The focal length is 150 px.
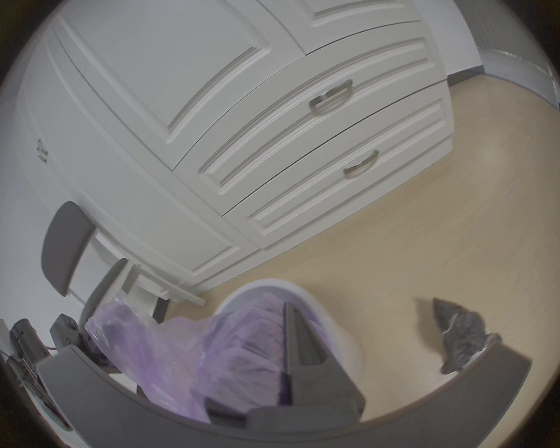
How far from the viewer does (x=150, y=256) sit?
519 millimetres

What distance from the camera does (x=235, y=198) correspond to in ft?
1.314

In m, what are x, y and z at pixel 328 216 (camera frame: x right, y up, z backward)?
(0.156, 0.024, -0.482)

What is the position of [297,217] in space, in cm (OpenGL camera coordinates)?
(5.2, 2.1, -45.7)

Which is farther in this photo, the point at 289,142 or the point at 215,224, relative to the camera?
the point at 215,224

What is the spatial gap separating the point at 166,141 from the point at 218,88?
16.8 cm

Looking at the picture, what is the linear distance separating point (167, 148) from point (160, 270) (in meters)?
0.555

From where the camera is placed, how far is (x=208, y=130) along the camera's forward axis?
28.5 cm

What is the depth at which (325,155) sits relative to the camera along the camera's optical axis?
34.8 cm

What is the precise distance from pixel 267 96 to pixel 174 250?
0.574m

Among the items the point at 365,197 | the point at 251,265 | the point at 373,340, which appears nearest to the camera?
the point at 373,340

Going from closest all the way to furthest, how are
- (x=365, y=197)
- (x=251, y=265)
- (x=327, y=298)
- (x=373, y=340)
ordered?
1. (x=373, y=340)
2. (x=327, y=298)
3. (x=365, y=197)
4. (x=251, y=265)

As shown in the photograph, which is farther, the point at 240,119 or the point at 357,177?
the point at 357,177

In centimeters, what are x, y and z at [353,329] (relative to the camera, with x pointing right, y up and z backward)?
(16.5, -23.6, -28.5)

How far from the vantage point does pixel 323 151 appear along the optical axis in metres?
0.340

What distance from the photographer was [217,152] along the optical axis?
319 mm

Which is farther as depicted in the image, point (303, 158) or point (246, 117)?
point (303, 158)

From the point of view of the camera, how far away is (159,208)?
391mm

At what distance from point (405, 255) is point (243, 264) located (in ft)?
1.792

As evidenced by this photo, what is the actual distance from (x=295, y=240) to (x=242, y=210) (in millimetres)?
219

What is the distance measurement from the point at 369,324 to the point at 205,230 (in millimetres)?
512

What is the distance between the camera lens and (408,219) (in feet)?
1.159

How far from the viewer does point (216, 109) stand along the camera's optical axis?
10.27 inches
